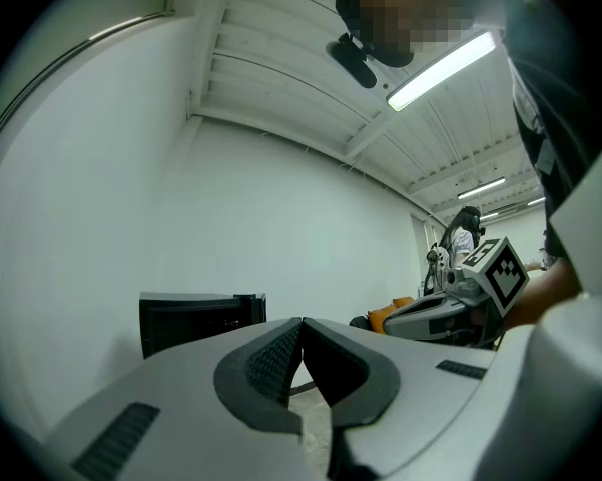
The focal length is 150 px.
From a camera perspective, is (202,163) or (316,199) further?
(316,199)

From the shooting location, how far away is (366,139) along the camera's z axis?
1645 millimetres

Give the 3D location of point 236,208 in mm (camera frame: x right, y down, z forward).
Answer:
(-581, -287, 1296)

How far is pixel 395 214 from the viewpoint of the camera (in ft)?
8.67

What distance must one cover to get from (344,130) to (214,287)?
2316mm

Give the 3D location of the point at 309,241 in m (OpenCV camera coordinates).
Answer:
(0.085, 0.006, 1.596)

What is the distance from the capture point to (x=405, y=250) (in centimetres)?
258.5

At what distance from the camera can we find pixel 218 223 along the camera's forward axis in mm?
1193

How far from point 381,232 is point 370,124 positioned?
1.58 metres

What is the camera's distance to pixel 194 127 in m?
1.15

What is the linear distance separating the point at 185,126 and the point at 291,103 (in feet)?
3.83

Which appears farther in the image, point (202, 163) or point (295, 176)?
point (295, 176)

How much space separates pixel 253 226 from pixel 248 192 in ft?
1.14

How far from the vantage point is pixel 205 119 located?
4.200 feet

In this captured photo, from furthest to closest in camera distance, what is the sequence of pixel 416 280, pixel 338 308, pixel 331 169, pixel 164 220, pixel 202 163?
pixel 416 280 > pixel 331 169 > pixel 338 308 > pixel 202 163 > pixel 164 220

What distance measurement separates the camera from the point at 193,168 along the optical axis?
115.1cm

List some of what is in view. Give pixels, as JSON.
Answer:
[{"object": "fridge", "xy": [202, 321]}]

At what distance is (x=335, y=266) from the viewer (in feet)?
5.55
